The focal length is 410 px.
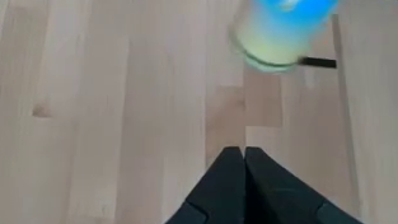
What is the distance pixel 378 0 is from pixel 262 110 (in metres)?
0.17

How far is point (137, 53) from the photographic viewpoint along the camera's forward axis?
48.5cm

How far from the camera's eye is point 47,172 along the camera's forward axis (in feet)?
1.38

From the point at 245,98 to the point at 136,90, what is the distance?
0.13 metres

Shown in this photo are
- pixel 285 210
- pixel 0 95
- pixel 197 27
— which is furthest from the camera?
pixel 197 27

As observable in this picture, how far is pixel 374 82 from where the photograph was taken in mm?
365

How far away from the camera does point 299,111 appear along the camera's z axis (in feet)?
1.66

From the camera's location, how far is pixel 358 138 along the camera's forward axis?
34.3 cm

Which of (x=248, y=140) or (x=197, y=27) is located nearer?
(x=248, y=140)

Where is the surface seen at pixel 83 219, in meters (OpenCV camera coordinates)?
(-0.115, 0.106, 0.413)

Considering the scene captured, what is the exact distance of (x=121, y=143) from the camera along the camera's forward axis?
44.6 cm

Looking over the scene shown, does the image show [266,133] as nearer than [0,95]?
No

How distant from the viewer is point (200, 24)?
51.6 cm

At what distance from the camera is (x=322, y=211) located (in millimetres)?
70

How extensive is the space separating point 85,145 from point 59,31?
0.458ft

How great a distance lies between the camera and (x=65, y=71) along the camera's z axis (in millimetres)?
458

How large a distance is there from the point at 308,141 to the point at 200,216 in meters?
0.45

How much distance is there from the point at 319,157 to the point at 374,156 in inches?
6.00

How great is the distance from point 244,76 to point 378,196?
226mm

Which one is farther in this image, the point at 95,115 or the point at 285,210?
the point at 95,115

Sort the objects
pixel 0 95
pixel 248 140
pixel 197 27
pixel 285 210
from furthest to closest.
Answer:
pixel 197 27, pixel 248 140, pixel 0 95, pixel 285 210

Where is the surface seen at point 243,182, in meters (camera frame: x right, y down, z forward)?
(0.009, 0.014, 0.082)

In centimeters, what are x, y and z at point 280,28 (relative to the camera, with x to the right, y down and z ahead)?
(6.0, -6.1, 30.3)
